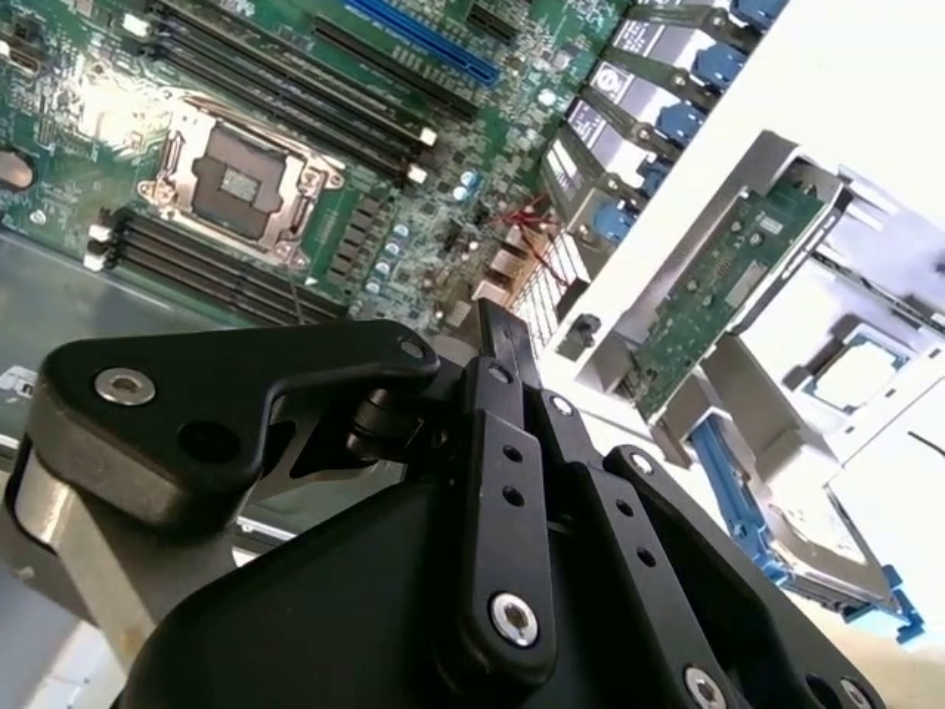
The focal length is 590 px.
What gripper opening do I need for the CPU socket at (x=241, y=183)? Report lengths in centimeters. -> 8.4 centimeters
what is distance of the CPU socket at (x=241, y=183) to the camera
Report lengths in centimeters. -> 32.6 centimeters
